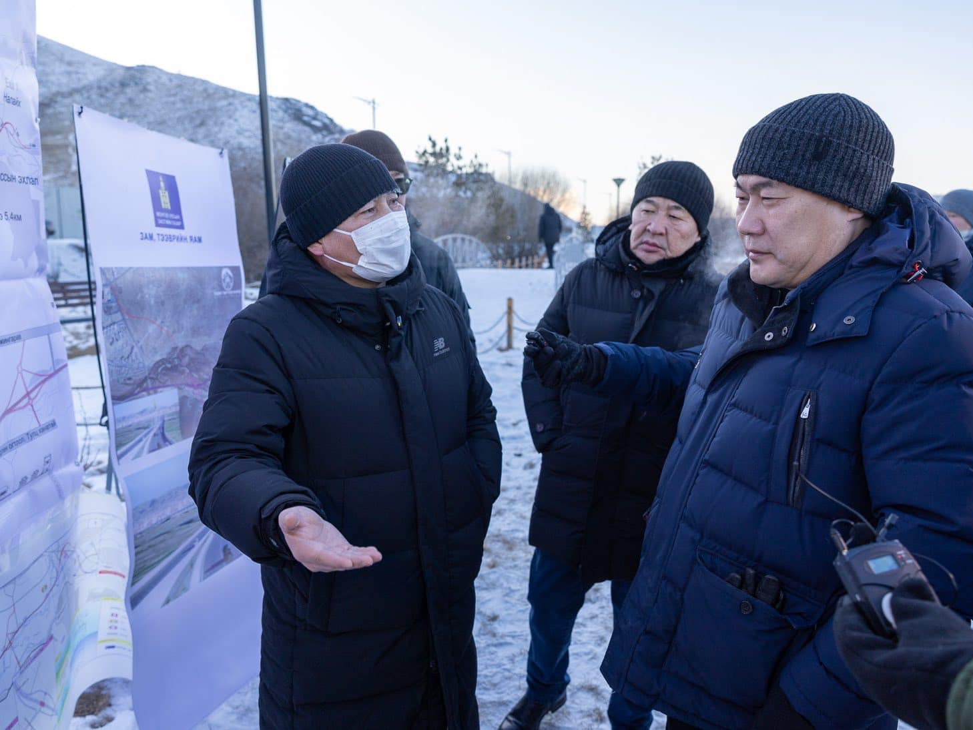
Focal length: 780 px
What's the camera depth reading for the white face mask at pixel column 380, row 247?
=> 1.5 m
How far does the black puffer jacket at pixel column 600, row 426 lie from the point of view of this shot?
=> 1.8 m
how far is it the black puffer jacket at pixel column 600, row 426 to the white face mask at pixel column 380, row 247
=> 0.7 m
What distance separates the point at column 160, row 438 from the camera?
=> 1.9 m
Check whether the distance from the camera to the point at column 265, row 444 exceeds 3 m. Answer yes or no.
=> No
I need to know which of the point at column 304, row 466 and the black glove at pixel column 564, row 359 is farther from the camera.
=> The black glove at pixel column 564, row 359
